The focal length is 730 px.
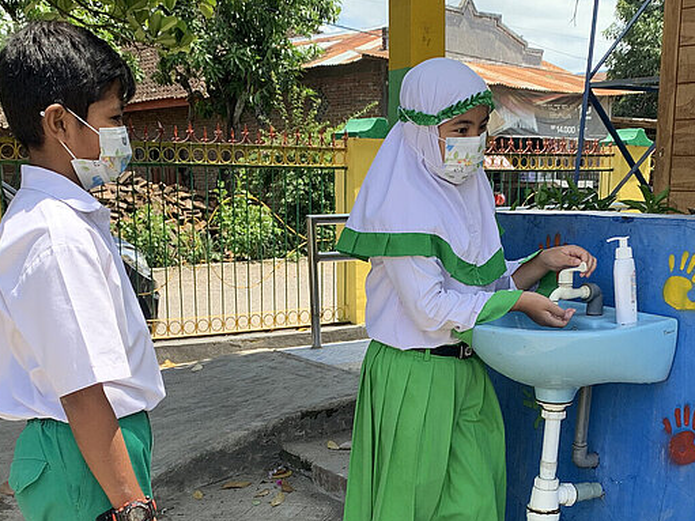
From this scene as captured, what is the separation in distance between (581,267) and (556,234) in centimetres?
27

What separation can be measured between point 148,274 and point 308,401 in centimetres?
280

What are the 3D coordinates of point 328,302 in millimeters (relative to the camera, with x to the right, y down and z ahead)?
(-223, 484, 8366)

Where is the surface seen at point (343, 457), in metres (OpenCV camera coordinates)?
(-0.02, 0.98, 3.61)

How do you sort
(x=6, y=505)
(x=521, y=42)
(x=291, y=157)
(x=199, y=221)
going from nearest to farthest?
1. (x=6, y=505)
2. (x=291, y=157)
3. (x=199, y=221)
4. (x=521, y=42)

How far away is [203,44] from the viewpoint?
43.2 feet

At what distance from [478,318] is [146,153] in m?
4.19

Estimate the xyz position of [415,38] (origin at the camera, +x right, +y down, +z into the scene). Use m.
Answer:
(0.35, -1.17, 3.90)

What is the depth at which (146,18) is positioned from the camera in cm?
361

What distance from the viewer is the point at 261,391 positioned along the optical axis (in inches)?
170

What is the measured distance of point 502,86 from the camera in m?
17.8

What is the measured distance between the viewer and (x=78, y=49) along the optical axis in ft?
4.28

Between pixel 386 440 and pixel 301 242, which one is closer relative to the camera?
pixel 386 440

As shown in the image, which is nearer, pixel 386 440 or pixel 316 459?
pixel 386 440

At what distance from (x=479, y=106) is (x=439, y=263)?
0.41 meters

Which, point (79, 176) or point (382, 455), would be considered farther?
point (382, 455)

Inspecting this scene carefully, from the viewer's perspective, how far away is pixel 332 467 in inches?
137

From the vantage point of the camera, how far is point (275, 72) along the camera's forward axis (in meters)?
13.9

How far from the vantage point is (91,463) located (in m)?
1.20

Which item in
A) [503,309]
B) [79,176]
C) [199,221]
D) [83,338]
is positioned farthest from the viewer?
[199,221]

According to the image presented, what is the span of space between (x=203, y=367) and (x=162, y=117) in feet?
43.4

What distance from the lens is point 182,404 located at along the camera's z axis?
420 centimetres

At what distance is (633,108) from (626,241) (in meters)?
23.3
